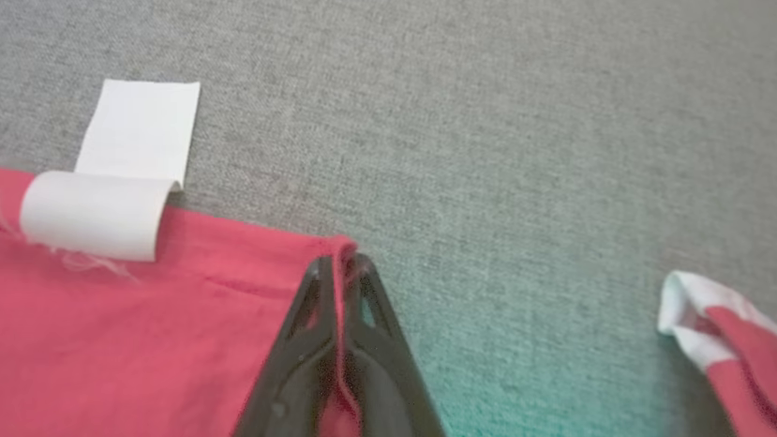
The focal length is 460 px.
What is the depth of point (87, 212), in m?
0.093
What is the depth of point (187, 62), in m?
0.128
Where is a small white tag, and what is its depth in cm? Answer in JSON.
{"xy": [135, 144], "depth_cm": 11.3}
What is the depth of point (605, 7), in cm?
16.4
